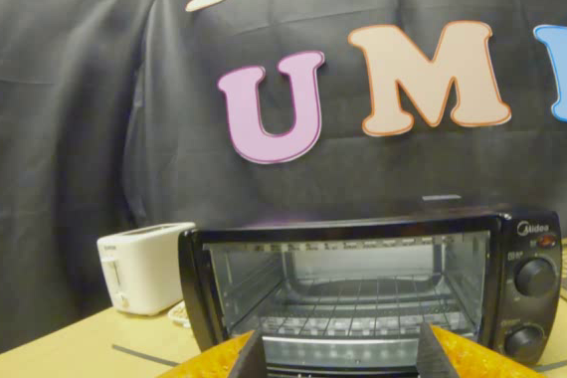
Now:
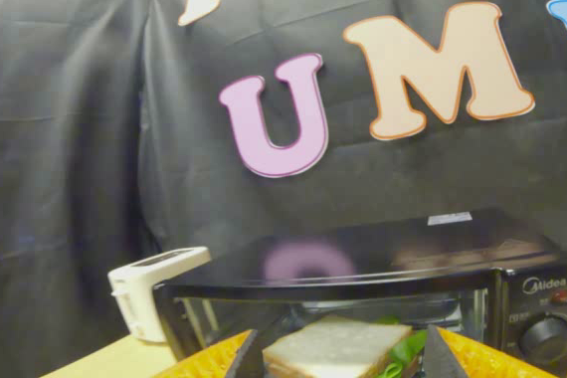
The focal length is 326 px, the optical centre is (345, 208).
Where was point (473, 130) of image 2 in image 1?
[454, 135]
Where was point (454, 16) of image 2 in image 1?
[449, 31]
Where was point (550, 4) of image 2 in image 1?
[537, 29]
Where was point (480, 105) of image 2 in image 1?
[463, 113]
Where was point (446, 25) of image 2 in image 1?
[441, 38]
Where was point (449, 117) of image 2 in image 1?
[434, 121]
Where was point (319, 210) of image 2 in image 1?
[304, 197]
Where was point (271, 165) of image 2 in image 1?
[261, 151]
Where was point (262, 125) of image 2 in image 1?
[257, 113]
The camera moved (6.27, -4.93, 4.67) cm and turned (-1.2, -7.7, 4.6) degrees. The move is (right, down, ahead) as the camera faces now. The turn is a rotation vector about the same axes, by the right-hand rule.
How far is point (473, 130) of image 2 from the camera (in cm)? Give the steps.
Match in image 1: (454, 135)
Lens distortion: too large to triangulate
Estimated depth: about 60.3 cm
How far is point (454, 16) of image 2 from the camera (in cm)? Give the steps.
Match in image 1: (449, 31)
Lens distortion: too large to triangulate
Estimated depth: about 55.5 cm
